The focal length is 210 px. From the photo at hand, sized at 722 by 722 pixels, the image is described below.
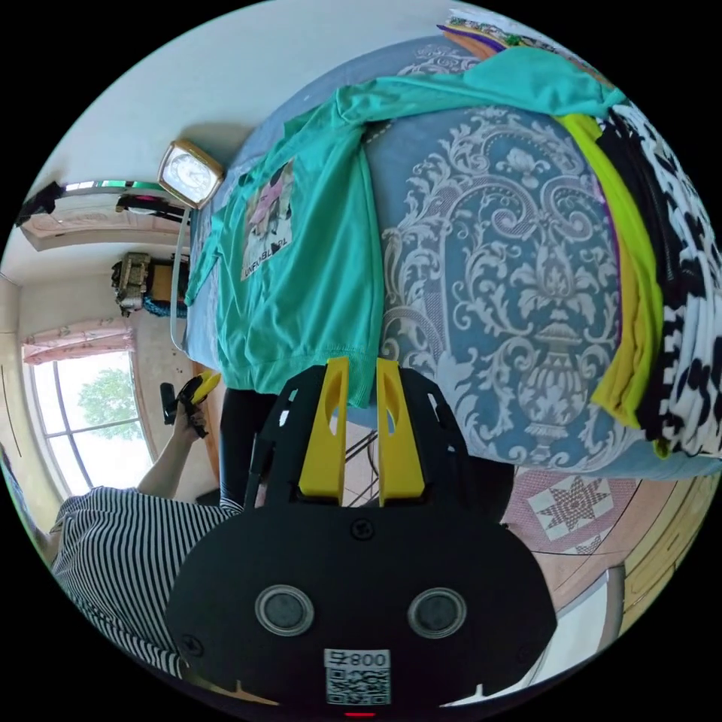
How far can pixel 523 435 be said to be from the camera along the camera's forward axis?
0.226 metres

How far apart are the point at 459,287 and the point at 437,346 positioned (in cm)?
9.0

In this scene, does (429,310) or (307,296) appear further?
(307,296)

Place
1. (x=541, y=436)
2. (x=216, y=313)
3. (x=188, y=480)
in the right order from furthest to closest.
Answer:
(x=188, y=480), (x=216, y=313), (x=541, y=436)

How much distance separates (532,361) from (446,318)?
0.133 meters

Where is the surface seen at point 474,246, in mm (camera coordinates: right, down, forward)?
(156, -171, 246)

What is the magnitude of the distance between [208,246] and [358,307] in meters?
1.205

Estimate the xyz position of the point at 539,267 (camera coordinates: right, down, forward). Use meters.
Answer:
(0.229, -0.131, 0.199)

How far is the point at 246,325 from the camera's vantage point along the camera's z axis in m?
0.618

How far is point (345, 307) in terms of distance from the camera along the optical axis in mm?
364

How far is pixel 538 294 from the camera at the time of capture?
0.207 metres

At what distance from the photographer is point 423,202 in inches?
10.90

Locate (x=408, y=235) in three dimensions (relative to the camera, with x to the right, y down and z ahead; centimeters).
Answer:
(7.0, -21.6, 30.1)

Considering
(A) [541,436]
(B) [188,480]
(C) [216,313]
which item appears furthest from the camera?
(B) [188,480]

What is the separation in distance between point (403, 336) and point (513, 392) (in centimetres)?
18.1

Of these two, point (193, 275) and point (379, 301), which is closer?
point (379, 301)

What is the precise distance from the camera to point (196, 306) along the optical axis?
1064 millimetres

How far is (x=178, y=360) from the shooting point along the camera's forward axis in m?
3.277

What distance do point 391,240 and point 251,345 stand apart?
0.434 m

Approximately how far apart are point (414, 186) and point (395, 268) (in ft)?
0.528

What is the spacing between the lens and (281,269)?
0.494 metres

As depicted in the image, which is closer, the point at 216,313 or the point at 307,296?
the point at 307,296

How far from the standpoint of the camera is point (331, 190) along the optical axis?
0.352m
